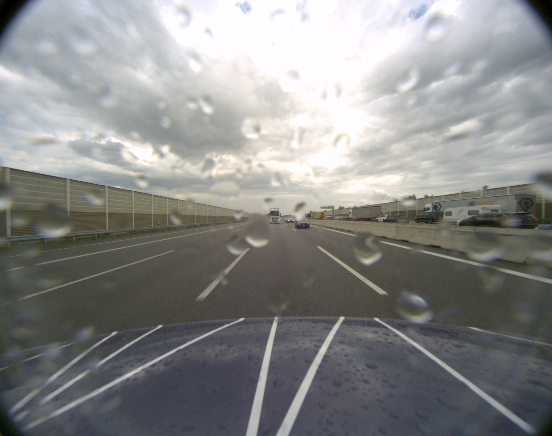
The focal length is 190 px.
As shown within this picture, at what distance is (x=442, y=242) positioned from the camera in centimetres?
817

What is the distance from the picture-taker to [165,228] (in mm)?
32206

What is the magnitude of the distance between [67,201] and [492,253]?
28.8 meters

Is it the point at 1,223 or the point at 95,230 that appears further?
the point at 95,230

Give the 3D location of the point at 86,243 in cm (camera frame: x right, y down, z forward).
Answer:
(-1514, 186, 1537)

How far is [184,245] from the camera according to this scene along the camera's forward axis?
490 inches

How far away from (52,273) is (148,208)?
2571 cm

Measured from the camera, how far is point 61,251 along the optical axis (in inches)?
449

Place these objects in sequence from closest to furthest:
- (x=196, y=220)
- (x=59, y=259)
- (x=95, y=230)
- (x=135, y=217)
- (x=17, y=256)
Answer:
1. (x=59, y=259)
2. (x=17, y=256)
3. (x=95, y=230)
4. (x=135, y=217)
5. (x=196, y=220)

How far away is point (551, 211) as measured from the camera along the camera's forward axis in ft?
87.8

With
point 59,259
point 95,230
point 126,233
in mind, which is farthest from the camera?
point 126,233

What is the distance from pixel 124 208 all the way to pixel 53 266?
66.1 ft

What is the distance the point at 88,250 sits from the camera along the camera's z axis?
11.4 metres

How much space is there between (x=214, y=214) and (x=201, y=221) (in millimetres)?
11320

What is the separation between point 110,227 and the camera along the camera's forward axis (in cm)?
2226

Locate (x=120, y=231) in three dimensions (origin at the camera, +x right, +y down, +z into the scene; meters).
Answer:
(-17.34, 1.31, 21.41)

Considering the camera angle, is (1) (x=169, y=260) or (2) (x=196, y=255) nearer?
(1) (x=169, y=260)

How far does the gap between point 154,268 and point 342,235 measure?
12633mm

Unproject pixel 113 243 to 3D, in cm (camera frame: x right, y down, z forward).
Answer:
(-1277, 179, 1510)

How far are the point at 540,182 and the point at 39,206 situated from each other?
192 feet

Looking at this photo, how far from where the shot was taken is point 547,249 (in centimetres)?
500

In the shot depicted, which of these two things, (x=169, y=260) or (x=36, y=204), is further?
(x=36, y=204)

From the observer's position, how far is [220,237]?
56.0 feet
